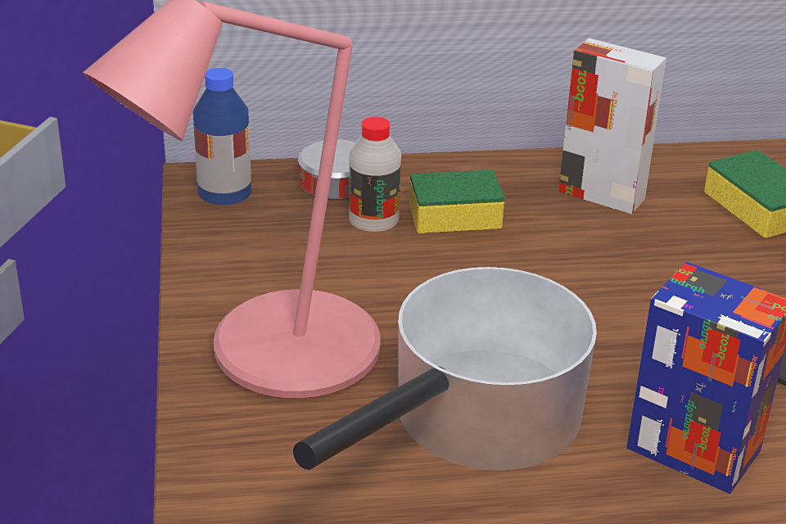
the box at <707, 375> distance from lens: 109cm
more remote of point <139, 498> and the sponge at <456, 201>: point <139, 498>
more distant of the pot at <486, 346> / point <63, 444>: point <63, 444>
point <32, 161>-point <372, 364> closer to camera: point <372, 364>
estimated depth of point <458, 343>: 127cm
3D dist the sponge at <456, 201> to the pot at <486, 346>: 22cm
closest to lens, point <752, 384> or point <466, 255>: point <752, 384>
